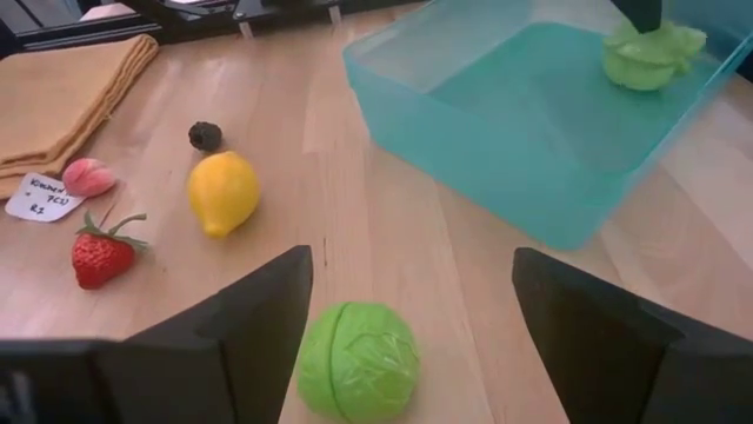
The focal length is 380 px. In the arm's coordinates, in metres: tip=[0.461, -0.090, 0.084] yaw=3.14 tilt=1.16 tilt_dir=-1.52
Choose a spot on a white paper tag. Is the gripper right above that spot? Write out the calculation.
White paper tag: pixel (35, 196)
Spot straight below the gripper: (422, 373)
Error right in the image ≈ -0.284 m
Error up in the image ≈ 0.149 m
Image right, in the arm's axes = (cos(yaw), sin(yaw)) = (cos(3.14), sin(3.14)) = (-1.000, 0.002)
Image up, in the arm's axes = (-sin(yaw), cos(yaw)) = (-0.002, -1.000)
Move = error right × image right + error up × image up = -0.284 × (-1.000, 0.002) + 0.149 × (-0.002, -1.000) = (0.284, -0.150) m
Target = tip + move = (0.461, -0.090) + (0.284, -0.150) = (0.745, -0.240) m
Distance to move = √(0.284² + (-0.150)²) = 0.321 m
Lined up (within 0.02 m)? 0.321 ≥ 0.02, so no
